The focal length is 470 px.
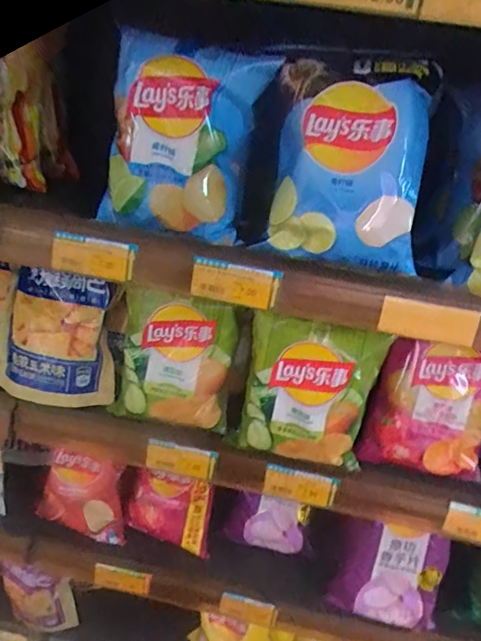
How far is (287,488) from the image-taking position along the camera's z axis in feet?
1.87

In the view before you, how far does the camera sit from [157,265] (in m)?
0.48

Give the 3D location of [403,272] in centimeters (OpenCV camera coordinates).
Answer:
(15.3, -4.5, 43.9)

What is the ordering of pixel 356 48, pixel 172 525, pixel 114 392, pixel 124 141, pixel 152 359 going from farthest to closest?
pixel 172 525 > pixel 114 392 > pixel 152 359 > pixel 124 141 > pixel 356 48

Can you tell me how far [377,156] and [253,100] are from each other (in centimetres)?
14.1

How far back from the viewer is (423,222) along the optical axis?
0.58 m

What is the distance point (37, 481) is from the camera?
0.96m

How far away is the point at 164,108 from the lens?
0.45 m

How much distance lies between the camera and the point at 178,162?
45.8cm

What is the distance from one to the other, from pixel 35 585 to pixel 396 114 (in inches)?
34.18

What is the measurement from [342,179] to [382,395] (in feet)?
0.92

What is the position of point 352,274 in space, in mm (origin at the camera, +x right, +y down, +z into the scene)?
(109, -44, 456)

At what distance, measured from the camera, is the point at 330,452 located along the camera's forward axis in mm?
534

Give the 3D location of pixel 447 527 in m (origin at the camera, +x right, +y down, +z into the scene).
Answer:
(0.242, 0.242, 0.547)

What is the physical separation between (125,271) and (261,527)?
47.4cm

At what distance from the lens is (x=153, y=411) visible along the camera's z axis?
56.8 centimetres

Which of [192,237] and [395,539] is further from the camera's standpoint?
[395,539]

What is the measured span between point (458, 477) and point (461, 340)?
21.3 centimetres

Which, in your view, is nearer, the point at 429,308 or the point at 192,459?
the point at 429,308

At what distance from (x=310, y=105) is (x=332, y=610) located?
0.67 meters

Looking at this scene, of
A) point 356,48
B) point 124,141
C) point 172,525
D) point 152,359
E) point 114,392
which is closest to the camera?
point 356,48

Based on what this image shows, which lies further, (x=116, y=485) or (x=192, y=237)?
(x=116, y=485)

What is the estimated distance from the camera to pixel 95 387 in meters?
0.60
